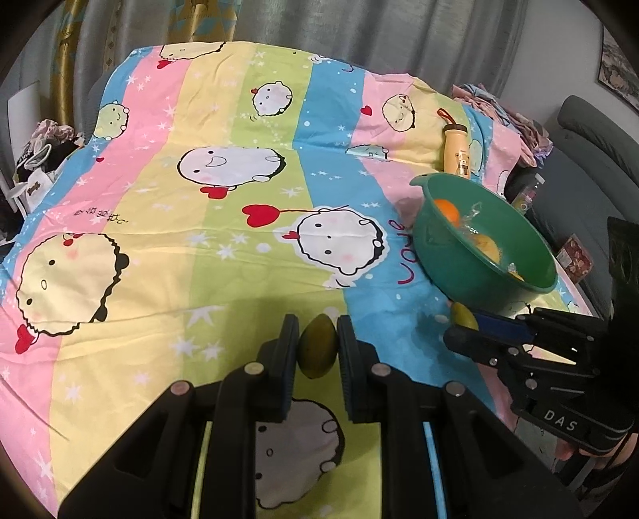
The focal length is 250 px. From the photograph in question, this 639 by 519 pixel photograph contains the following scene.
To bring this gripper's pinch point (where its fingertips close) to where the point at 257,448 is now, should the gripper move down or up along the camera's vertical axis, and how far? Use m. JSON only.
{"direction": "down", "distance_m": 0.077}

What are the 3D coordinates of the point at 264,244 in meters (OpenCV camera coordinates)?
(-0.053, -0.016, 0.230)

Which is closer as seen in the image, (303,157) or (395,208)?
(395,208)

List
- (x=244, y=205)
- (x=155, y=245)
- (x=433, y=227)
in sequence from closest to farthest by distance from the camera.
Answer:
1. (x=155, y=245)
2. (x=433, y=227)
3. (x=244, y=205)

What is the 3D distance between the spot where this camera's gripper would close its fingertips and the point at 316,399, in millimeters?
56

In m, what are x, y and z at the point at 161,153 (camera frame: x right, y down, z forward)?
(-0.263, -0.178, 0.315)

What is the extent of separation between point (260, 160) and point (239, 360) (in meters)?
0.31

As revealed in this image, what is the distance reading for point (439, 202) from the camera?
0.25 metres

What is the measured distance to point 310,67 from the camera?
0.38 metres

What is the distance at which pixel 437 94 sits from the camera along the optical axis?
485 mm

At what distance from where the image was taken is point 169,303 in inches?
6.34

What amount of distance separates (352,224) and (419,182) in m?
0.09

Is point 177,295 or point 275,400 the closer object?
point 275,400

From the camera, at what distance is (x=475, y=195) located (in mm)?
302

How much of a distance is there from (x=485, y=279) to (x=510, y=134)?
0.71 m

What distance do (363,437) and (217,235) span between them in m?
0.21

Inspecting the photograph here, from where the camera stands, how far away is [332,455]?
0.11 m

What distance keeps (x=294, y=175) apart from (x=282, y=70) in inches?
9.86

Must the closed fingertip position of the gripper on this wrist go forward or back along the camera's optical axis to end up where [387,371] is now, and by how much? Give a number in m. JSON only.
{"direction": "back", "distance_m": 0.053}

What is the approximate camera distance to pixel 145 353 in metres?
0.13

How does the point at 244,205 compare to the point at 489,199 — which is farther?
the point at 489,199

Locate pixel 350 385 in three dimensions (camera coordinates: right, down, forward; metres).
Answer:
(0.010, 0.042, 0.075)

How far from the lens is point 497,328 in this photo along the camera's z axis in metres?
0.13

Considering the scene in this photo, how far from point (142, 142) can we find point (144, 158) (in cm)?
7.0

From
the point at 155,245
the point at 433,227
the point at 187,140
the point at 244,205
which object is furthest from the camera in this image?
the point at 187,140

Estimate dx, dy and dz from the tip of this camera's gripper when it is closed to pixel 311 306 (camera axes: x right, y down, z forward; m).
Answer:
(-0.007, 0.001, 0.062)

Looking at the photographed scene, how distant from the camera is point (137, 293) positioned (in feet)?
0.52
